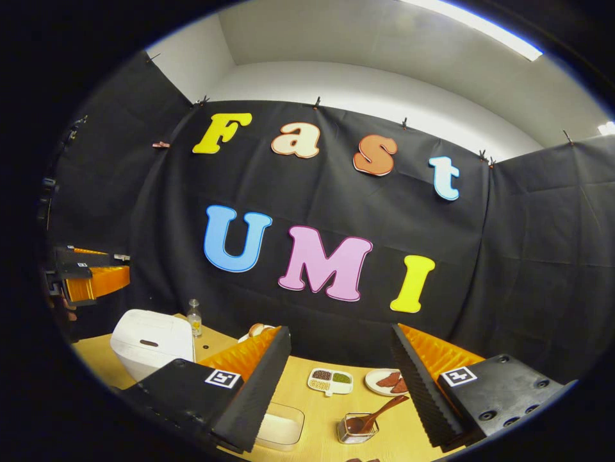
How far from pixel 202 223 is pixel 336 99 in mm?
1079

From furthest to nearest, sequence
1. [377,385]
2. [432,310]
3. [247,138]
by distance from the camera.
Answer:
[247,138], [432,310], [377,385]

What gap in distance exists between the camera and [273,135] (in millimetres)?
921

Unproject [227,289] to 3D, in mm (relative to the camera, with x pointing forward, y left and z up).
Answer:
(857, 376, -298)

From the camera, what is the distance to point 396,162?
0.871m

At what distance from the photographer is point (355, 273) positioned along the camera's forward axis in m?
0.814

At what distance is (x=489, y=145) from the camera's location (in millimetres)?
882

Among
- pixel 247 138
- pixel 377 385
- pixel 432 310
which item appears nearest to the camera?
pixel 377 385

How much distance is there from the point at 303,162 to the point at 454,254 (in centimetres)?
87.4

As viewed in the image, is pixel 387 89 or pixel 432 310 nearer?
pixel 432 310

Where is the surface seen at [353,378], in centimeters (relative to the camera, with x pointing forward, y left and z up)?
(56.7, -14.4, -63.2)

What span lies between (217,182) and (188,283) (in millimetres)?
545

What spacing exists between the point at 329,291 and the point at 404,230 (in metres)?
0.442

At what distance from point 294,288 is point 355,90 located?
1387mm

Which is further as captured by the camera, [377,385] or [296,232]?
[296,232]

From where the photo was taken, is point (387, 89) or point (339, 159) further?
point (387, 89)

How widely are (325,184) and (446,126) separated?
0.974m

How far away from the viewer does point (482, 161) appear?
835mm

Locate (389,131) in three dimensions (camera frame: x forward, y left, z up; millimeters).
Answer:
(901, -413, 605)

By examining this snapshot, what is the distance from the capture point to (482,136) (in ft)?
2.941

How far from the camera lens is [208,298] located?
32.96 inches

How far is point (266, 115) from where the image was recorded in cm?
92.1

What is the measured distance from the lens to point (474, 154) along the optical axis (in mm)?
846
